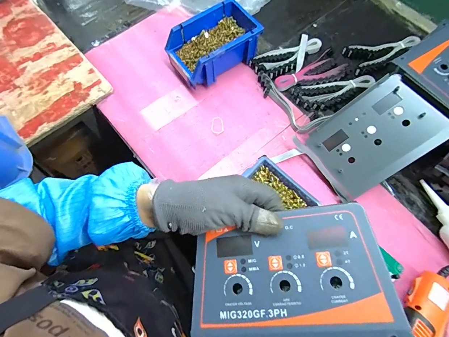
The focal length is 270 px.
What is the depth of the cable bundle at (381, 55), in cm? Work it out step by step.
Edge pixels: (348, 58), (419, 37)
True span ≈ 14.9 cm
Span in pixels = √((419 - 348)² + (58 - 37)²) = 74 px
Depth = focal length · true span / span in pixels = 270 · 14.9 / 74 = 54.4 cm
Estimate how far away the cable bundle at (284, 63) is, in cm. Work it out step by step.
Edge pixels: (256, 71), (321, 41)
True span ≈ 14.3 cm
Span in pixels = √((321 - 256)² + (71 - 41)²) = 72 px
Depth = focal length · true span / span in pixels = 270 · 14.3 / 72 = 53.6 cm
